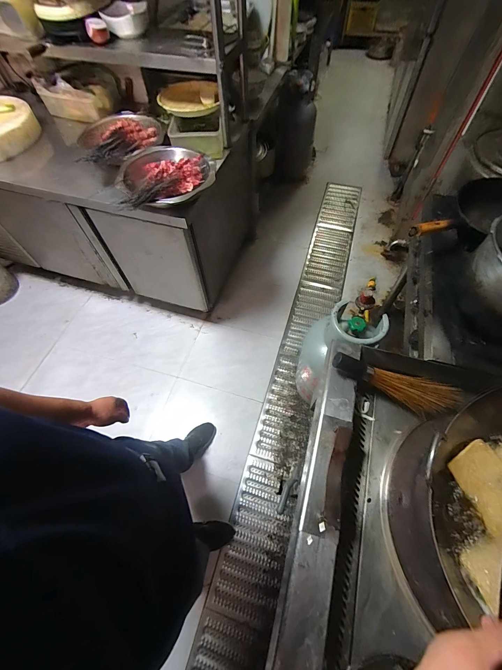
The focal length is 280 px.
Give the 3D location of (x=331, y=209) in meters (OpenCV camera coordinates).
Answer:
(0.679, -1.055, 2.333)

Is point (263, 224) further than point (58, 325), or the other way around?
point (263, 224)

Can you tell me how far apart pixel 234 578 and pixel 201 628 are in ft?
0.642

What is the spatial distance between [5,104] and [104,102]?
0.423 metres

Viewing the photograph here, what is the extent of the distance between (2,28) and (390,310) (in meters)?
2.302

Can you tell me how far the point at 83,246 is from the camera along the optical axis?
1.421 metres

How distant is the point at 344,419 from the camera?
654mm

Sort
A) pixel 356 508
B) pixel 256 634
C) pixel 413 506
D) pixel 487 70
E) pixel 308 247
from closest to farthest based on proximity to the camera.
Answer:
1. pixel 413 506
2. pixel 356 508
3. pixel 256 634
4. pixel 487 70
5. pixel 308 247

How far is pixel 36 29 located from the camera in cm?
117.4

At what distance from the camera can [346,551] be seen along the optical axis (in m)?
0.573

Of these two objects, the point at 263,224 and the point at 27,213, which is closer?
the point at 27,213

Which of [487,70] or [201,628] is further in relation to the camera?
[487,70]

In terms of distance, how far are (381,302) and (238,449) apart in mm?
1292

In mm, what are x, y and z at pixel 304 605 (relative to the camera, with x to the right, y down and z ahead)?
(96, 482, 495)

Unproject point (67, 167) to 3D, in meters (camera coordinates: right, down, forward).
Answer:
(-0.833, -0.760, 1.260)

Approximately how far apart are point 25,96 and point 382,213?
244.5 cm

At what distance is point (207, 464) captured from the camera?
1.309 meters

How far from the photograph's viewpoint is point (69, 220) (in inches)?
49.92

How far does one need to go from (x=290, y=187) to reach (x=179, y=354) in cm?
173.1

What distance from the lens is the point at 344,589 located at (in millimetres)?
549

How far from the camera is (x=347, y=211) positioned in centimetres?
229.6

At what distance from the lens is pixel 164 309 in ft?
5.783

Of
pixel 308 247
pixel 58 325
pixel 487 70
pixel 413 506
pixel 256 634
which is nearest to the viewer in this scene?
pixel 413 506
